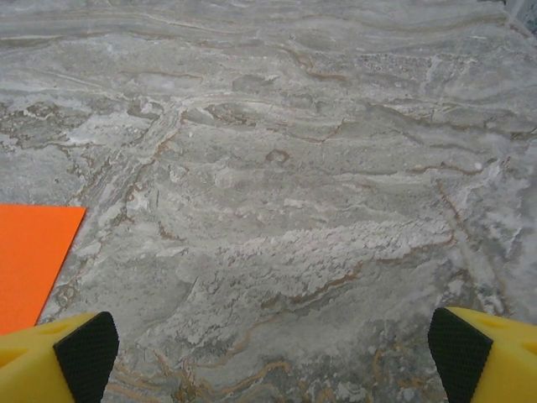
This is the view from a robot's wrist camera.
Q1. Which direction, left or right, aligns the end effector with the thin orange paper sheet at (36, 232)?
A1. Left

Q2. Along the gripper's forward direction, how far do the fingertips have left to the thin orange paper sheet at (36, 232)?
A2. ~0.084 m

